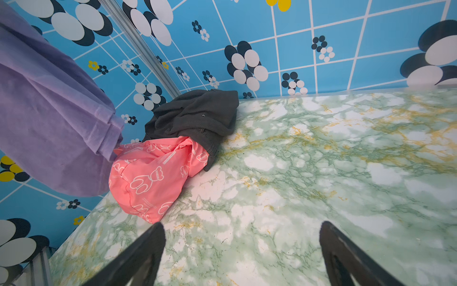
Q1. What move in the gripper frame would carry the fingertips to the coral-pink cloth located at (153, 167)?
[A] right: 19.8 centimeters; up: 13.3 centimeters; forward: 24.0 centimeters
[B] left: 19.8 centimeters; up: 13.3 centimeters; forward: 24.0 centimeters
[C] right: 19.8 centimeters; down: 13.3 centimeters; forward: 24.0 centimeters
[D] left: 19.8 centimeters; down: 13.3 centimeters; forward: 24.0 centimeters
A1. D

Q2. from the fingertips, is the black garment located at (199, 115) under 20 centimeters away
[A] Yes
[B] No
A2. B

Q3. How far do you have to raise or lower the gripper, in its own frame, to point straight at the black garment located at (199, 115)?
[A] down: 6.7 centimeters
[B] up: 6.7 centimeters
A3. A

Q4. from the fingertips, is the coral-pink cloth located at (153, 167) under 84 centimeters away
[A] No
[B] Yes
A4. B

